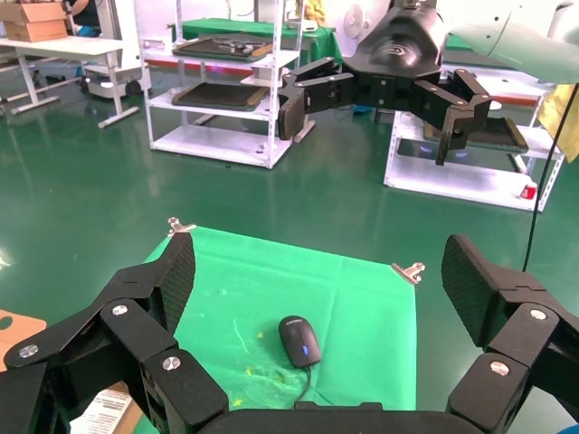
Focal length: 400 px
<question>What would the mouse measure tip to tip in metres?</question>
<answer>0.093 m end to end.</answer>
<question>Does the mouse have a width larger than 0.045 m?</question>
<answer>Yes</answer>
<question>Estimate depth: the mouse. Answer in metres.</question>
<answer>Maybe 0.665 m.</answer>
